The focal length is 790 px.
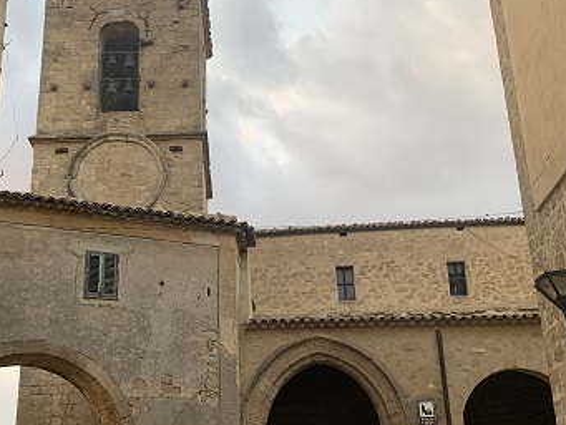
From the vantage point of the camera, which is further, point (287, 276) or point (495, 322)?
point (287, 276)

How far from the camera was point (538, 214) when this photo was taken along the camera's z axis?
8.59 m

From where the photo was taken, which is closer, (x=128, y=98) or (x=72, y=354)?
(x=72, y=354)

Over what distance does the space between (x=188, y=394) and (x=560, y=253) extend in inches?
333

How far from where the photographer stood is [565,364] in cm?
792

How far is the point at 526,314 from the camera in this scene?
59.3ft

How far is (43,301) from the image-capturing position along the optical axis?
14104 mm

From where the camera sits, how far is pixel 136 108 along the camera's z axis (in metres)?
24.4

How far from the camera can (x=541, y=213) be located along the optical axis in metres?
8.50

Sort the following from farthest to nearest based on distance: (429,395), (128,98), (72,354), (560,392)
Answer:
1. (128,98)
2. (429,395)
3. (72,354)
4. (560,392)

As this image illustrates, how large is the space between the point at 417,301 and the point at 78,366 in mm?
12756

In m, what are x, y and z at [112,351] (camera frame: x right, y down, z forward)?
(-3.13, 2.53, 14.23)

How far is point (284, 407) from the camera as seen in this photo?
21965 millimetres

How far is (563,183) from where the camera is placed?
25.8 feet

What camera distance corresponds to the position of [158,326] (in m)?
14.7

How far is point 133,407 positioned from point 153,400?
15.3 inches

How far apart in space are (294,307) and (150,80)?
27.6 ft

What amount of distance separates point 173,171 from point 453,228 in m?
8.96

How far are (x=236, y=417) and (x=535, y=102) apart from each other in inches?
344

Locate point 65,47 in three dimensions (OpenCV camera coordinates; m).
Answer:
(-6.98, -5.30, 25.00)

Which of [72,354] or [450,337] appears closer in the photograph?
[72,354]

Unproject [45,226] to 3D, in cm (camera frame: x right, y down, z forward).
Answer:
(-445, 26, 1453)

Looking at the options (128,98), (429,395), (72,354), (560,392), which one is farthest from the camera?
(128,98)
